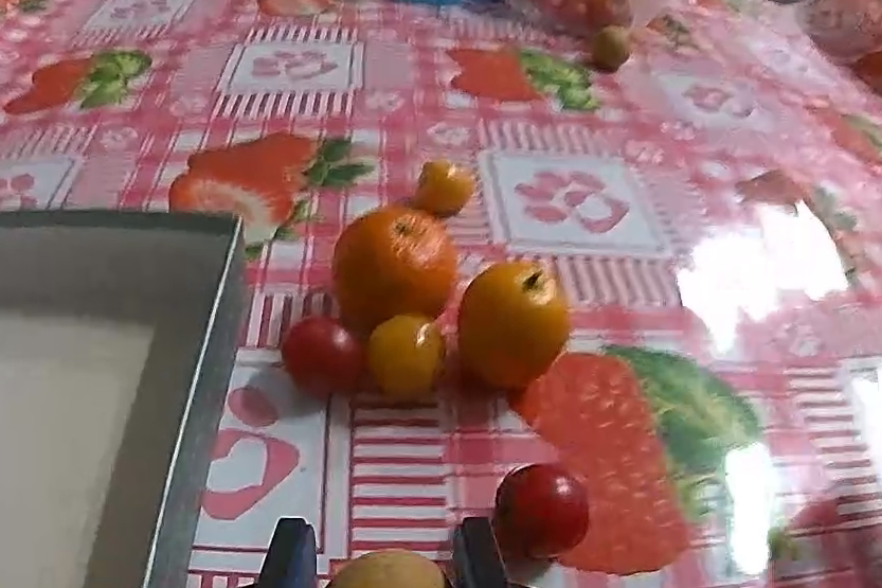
The red tomato @ <322, 355>: how wide? Measure in mm. 23 millimeters
Please report the distance between the lens and the red tomato @ <322, 355>. Measure in mm. 183 millimeters
